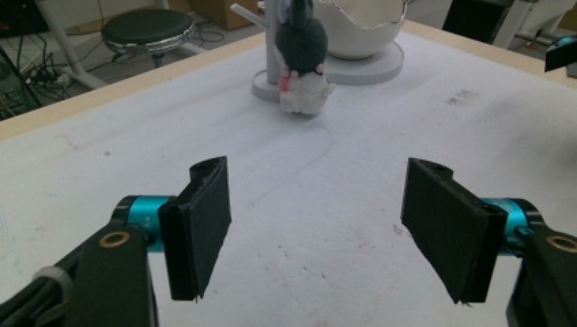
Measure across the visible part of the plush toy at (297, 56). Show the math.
True span: about 4.9 cm
Edge pixels: (277, 58), (325, 55)
Apparent span = sqrt((325 - 277)^2 + (58 - 55)^2) = 48 px
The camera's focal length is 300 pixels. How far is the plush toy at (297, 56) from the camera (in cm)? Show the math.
Distance = focal length * true span / apparent span = 300 * 4.9 / 48 = 30.6 cm
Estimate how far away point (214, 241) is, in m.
0.09
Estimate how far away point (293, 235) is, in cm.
23.3
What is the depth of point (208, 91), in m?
0.38
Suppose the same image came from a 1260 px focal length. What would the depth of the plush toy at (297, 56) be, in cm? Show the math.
Distance = focal length * true span / apparent span = 1260 * 4.9 / 48 = 128.6 cm
